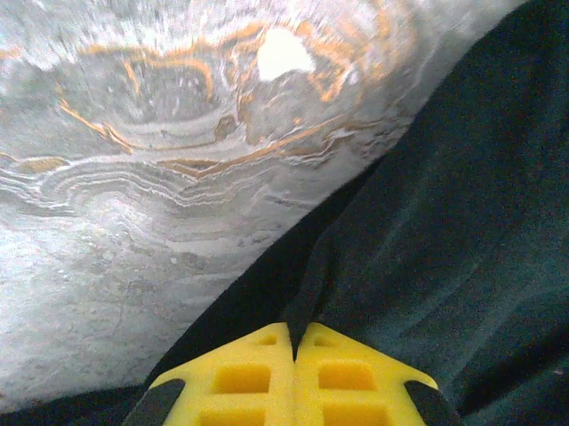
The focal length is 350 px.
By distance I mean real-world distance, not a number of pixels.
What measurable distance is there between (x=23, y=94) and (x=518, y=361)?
0.26 meters

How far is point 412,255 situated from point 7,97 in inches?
6.21

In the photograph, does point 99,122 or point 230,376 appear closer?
point 230,376

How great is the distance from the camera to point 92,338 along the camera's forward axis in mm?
141

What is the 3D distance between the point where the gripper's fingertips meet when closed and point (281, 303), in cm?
5.5

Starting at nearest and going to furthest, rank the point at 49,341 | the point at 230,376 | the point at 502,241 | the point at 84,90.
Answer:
the point at 230,376 < the point at 84,90 < the point at 49,341 < the point at 502,241

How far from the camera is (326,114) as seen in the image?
0.14 m

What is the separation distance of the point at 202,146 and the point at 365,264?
0.08 meters

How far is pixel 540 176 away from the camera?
0.505 feet

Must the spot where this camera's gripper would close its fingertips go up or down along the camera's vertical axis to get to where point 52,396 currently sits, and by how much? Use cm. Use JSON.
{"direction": "down", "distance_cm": 4.1}

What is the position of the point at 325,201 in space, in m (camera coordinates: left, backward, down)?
(-0.016, -0.148, -0.005)

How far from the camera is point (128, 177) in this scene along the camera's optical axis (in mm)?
127

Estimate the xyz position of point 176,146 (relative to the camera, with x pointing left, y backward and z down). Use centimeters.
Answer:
(4.1, -12.8, -2.5)

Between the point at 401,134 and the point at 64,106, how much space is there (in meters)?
0.13

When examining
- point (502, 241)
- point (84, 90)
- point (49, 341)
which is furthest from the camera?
point (502, 241)

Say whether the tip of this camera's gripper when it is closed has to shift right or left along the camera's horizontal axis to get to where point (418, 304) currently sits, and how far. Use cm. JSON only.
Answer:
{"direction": "right", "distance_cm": 5.5}

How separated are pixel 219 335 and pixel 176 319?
0.02 metres

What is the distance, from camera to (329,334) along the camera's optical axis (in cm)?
8.2

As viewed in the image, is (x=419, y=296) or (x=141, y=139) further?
(x=419, y=296)

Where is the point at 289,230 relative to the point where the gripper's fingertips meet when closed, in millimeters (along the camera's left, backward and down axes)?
(1, -55, -28)

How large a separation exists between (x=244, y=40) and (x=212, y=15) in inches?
0.52

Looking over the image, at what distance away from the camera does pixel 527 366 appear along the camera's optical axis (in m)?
0.19

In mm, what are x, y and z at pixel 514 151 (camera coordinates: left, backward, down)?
(-99, -151, -27)

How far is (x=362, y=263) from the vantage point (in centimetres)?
14.1

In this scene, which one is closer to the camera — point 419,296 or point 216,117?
point 216,117

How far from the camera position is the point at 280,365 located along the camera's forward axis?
0.07 meters

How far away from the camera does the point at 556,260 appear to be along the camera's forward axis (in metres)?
0.17
